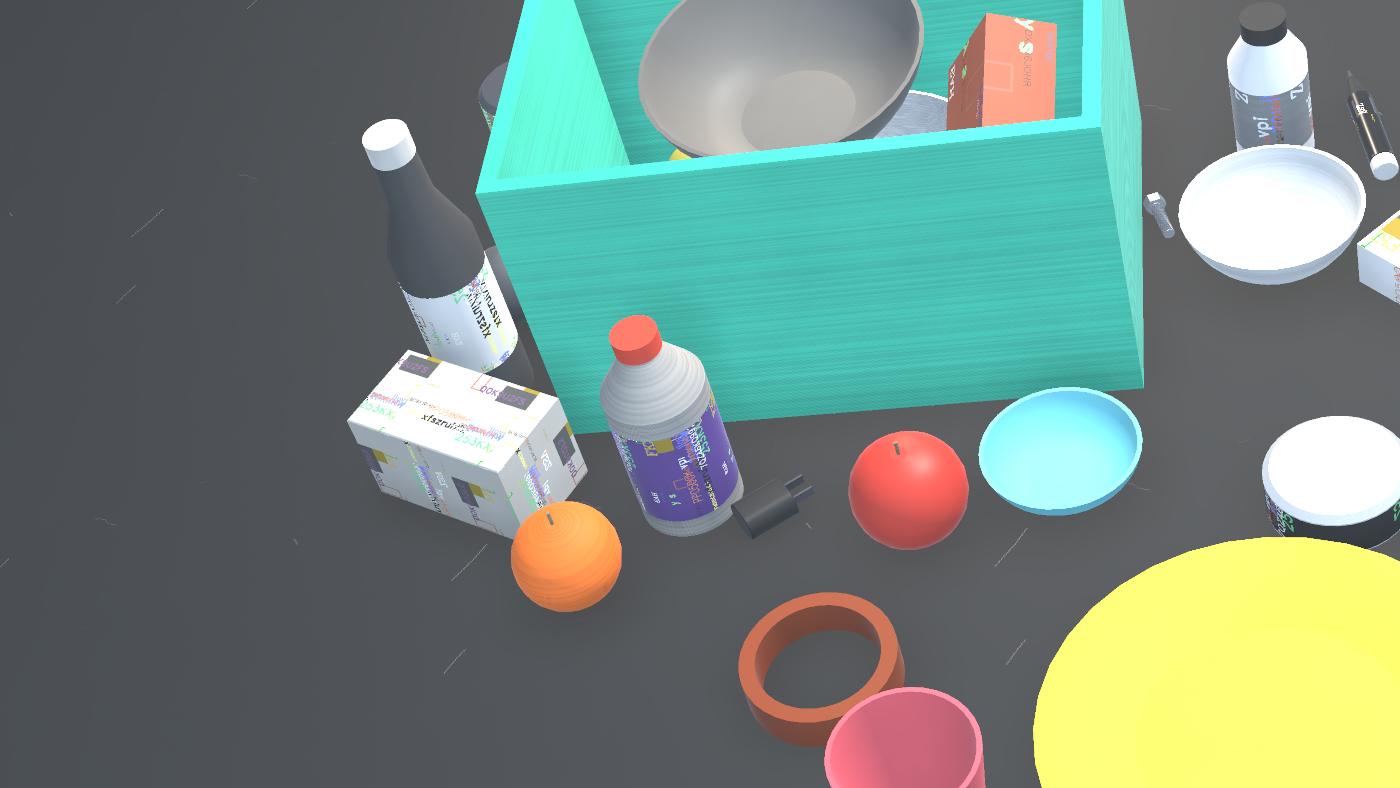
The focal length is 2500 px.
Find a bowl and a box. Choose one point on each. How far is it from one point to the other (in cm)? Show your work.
Bowl: pixel (1061, 450), depth ≈ 156.2 cm
Box: pixel (467, 443), depth ≈ 159.4 cm
Offset across the image ≈ 37.4 cm
Depth offset = 159.4 - 156.2 = 3.2 cm
Straight-line distance = √(offset across the image² + depth offset²) = √(37.4² + 3.2²) = 37.5 cm
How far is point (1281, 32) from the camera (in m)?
1.627
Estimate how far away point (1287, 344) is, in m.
1.583
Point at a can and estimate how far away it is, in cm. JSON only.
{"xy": [1334, 481], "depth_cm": 145.4}
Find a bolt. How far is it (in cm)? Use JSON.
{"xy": [1159, 213], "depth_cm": 167.8}
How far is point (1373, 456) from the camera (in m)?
1.459
